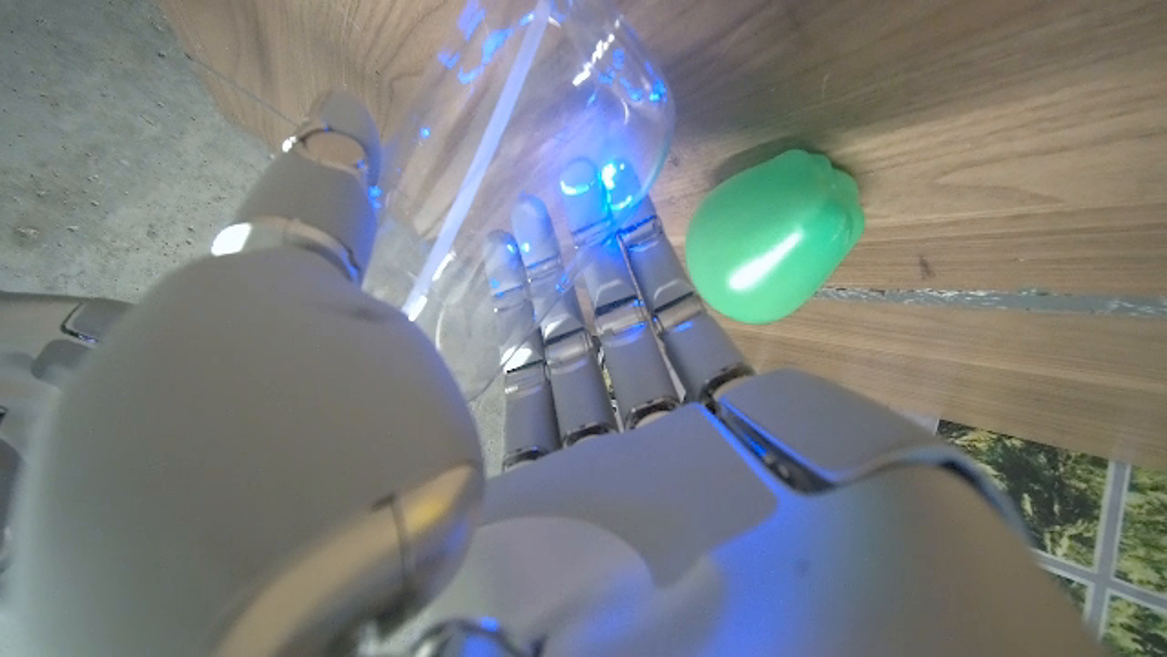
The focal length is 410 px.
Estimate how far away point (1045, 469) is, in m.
0.36
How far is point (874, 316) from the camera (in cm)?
29.3
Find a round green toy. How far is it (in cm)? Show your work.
Pixel: (775, 232)
Edges: (722, 182), (823, 283)
Size in pixels = √((823 - 722)² + (283 - 182)²) = 143 px
Real size ≈ 6.4 cm
Depth = focal length · real size / size in pixels = 410 · 6.4 / 143 = 18.3 cm
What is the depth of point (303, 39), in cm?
30.2
